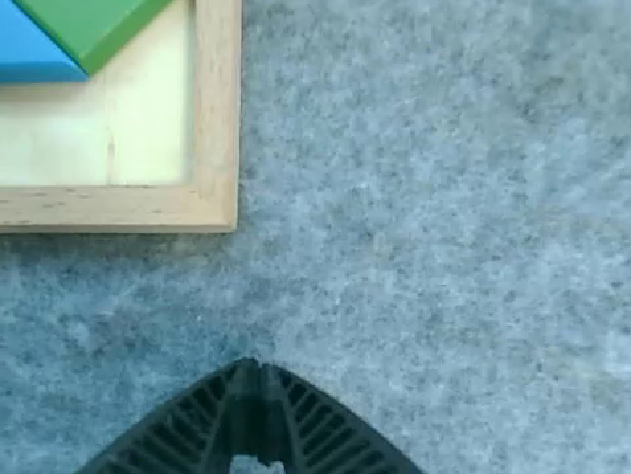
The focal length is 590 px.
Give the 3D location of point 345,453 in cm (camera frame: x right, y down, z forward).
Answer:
(0.5, 3.4, 9.3)

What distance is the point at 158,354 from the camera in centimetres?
13.5

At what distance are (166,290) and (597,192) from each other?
102 millimetres

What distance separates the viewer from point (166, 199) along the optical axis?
0.437 feet

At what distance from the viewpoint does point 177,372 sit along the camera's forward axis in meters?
0.134

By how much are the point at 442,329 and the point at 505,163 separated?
4.2 cm

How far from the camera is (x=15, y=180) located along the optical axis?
14.1 cm

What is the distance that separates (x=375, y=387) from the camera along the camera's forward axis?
0.133m

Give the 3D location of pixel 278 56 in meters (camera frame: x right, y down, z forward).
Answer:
(-0.009, -0.044, 0.148)

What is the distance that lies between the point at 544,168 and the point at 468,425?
0.202ft

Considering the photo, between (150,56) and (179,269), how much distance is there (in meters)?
0.053

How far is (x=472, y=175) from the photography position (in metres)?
0.142

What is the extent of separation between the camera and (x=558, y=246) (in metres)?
0.139

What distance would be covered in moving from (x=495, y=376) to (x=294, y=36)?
0.307 feet

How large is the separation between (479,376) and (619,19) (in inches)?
3.62

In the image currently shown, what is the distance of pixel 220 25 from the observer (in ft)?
0.464

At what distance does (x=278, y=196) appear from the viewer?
0.465ft

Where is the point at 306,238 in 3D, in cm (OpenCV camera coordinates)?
(-0.2, 0.0, 14.0)
